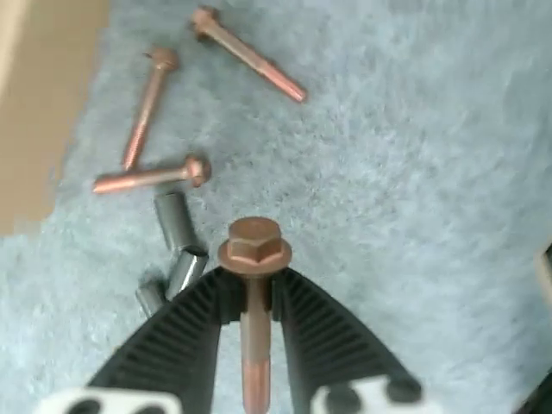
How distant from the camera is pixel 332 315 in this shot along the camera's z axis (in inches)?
4.00

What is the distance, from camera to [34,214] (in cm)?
24.3

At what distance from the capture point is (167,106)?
235 millimetres

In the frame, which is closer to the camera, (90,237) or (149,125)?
(149,125)

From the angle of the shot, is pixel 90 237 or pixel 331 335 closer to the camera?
pixel 331 335

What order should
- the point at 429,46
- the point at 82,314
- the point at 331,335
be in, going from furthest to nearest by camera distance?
1. the point at 82,314
2. the point at 429,46
3. the point at 331,335

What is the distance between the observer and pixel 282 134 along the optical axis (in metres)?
0.232

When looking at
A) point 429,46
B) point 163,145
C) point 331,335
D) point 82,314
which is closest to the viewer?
point 331,335

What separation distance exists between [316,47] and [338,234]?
110 mm

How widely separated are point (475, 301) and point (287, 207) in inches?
5.05

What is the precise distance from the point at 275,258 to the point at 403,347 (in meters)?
0.170

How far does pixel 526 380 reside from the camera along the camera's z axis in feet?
0.799

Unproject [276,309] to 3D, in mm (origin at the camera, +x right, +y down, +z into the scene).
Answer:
(0, 31, 117)

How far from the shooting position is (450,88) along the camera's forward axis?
218mm

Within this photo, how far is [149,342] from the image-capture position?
88mm

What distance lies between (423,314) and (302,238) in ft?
0.291

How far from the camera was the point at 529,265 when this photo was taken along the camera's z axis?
0.760 feet

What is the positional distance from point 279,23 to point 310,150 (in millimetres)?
73

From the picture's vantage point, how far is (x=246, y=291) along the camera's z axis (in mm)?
120

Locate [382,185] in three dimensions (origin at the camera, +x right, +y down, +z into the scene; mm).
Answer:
(64, -13, 232)

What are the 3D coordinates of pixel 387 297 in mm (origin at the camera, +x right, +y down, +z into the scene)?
(71, 56, 244)

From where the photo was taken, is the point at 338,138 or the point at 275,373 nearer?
the point at 338,138

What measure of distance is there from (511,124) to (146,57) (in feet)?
0.700
